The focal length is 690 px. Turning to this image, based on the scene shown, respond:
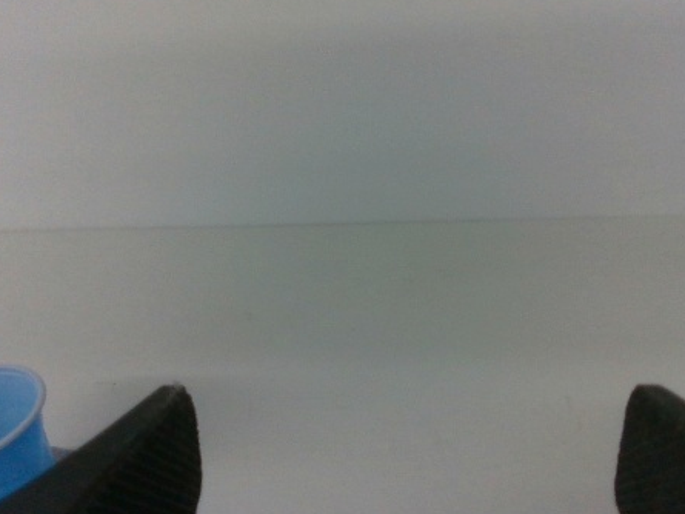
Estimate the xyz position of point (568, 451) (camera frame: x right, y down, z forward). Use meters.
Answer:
(0.130, 0.112, 0.397)

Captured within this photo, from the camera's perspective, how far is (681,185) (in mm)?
598

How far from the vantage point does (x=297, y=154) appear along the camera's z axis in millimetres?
622

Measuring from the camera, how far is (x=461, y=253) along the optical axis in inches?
23.43

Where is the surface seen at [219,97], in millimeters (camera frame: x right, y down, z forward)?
(-105, -137, 601)

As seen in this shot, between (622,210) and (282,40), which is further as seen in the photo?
(622,210)

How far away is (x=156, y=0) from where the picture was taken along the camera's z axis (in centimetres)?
56.2

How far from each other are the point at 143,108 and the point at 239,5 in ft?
0.423

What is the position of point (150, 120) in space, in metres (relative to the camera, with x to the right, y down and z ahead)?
(-0.169, -0.120, 0.620)

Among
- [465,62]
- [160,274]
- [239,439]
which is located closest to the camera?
[239,439]

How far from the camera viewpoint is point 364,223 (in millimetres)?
653

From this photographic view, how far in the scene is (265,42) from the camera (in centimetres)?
57.1

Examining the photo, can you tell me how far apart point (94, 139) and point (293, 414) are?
0.342m

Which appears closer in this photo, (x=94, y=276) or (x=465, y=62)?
(x=465, y=62)

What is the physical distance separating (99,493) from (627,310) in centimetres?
48.4

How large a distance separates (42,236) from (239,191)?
0.207m

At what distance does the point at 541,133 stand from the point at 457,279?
0.484 feet

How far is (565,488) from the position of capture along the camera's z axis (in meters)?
0.376

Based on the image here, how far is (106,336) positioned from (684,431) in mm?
503

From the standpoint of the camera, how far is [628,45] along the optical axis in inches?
21.41

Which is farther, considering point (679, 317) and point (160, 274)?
point (160, 274)

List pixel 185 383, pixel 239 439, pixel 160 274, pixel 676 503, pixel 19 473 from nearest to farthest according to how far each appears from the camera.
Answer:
pixel 676 503 < pixel 19 473 < pixel 239 439 < pixel 185 383 < pixel 160 274

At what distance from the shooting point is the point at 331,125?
0.605 metres
